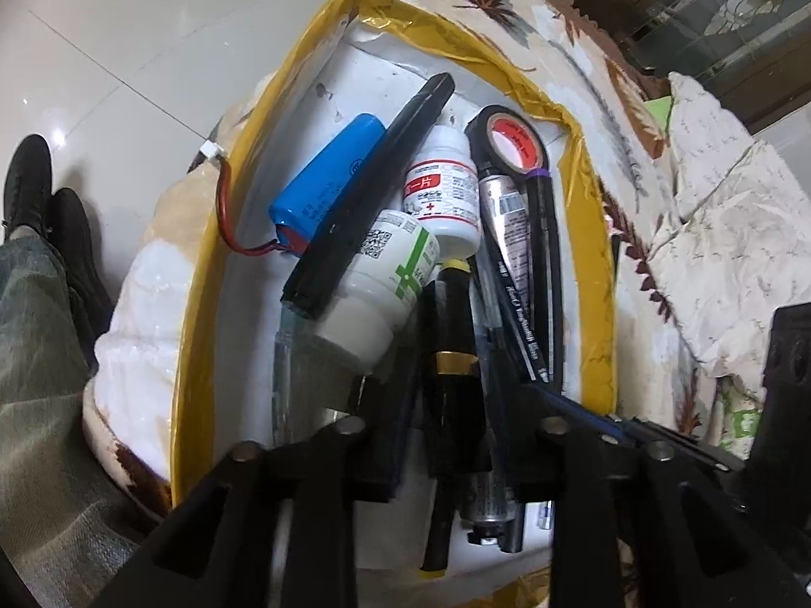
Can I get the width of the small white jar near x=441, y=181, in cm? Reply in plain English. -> A grasp on the small white jar near x=441, y=181 requires a jaw opening of about 3.2 cm.
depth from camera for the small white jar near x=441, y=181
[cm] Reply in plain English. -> Along the camera's viewing axis, the small white jar near x=441, y=181 is 14.6 cm out.
